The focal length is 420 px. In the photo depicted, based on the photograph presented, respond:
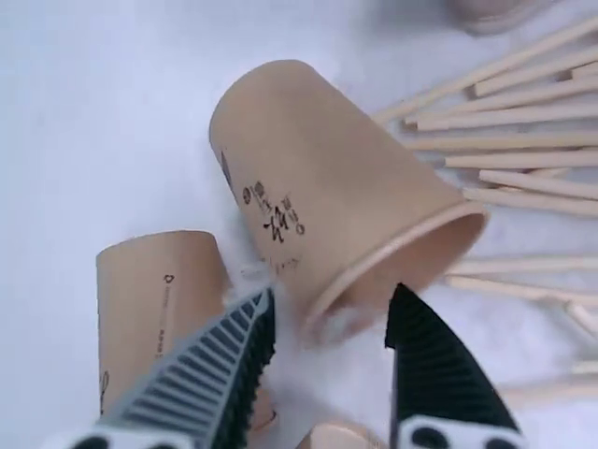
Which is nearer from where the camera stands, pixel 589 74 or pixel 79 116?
pixel 589 74

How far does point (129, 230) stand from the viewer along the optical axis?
0.229 m

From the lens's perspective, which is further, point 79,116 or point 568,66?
point 79,116

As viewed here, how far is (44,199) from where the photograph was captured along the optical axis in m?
0.255

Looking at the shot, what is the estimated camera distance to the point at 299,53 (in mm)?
189

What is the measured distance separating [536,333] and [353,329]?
6.6 centimetres

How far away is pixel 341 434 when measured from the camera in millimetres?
165

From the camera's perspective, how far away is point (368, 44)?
0.176m

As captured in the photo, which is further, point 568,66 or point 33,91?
point 33,91

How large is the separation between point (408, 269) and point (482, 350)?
0.134ft

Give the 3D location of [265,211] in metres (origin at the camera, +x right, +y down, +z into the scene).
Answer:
(-0.008, -0.002, 0.133)

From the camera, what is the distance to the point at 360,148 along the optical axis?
0.126 metres

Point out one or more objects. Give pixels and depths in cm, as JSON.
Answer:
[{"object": "fallen paper cup", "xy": [327, 207], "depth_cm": 11.6}]

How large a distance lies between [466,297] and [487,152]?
0.055 meters

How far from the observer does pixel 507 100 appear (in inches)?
6.00

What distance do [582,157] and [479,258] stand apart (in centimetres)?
4.7

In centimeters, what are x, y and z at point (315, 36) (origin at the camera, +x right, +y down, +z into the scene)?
(1.1, -8.0, 18.5)

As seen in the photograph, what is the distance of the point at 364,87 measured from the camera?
176 millimetres
